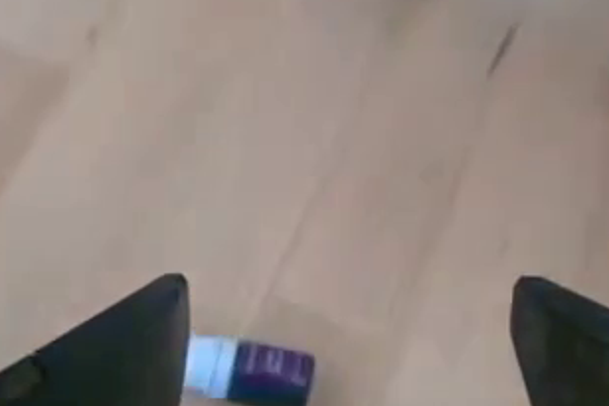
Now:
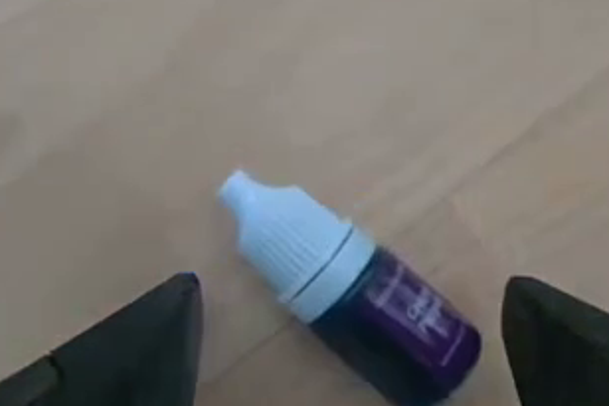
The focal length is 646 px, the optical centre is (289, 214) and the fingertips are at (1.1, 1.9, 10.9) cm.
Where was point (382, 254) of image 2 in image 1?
[243, 343]
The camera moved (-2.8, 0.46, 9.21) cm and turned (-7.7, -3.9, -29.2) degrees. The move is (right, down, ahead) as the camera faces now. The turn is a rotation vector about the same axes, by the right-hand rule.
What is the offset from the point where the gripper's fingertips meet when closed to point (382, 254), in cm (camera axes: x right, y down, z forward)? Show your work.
In image 1: (243, 343)
Lens distortion: small
Without the rotation = (243, 343) rotated by (7.7, 3.9, 29.2) degrees = (251, 231)
Disparity in x = 251 - 382 = -131 px
Pixels from centre = 251 - 289 = -38 px
Depth = (focal length * move right - pixels from centre * move ahead) / disparity = (646 * (-2.8) - (-38) * 9.21) / (-131) = (-1808.8 - (-349.98)) / (-131) = -1458.82 / (-131) = 11.1 cm
Right of the camera = (x - centre x) * depth / focal length = (382 - 289) * 11.1 / 646 = 1.6 cm
Down from the camera = (y - centre y) * depth / focal length = (254 - 214) * 11.1 / 646 = 0.7 cm
Offset = (right, down, depth) - fingertips = (1.6, 0.7, 11.1) - (1.1, 1.9, 10.9) = (0.5, -1.2, 0.2) cm
Between the fingers? maybe
